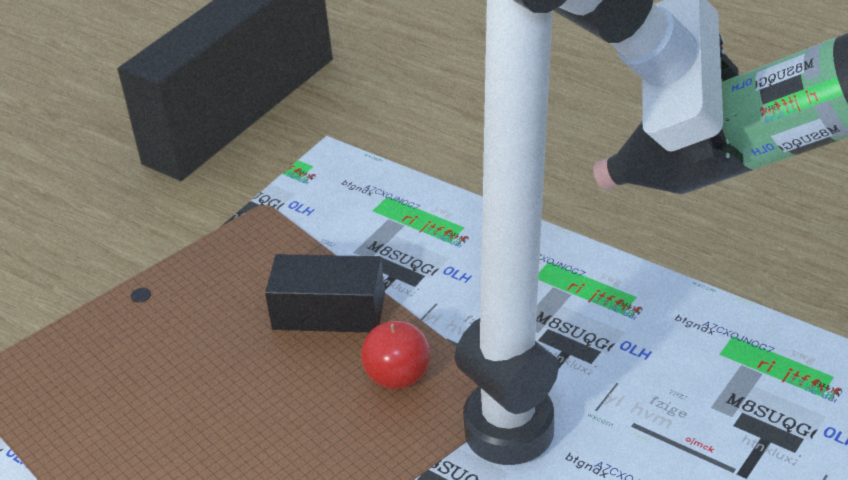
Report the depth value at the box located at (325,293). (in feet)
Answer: 4.7 feet.
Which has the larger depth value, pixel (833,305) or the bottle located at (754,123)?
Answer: Pixel (833,305).
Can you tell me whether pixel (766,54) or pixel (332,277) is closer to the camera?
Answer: Pixel (332,277).
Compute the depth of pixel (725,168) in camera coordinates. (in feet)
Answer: 4.3 feet.
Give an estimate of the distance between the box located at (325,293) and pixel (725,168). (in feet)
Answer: 1.4 feet.
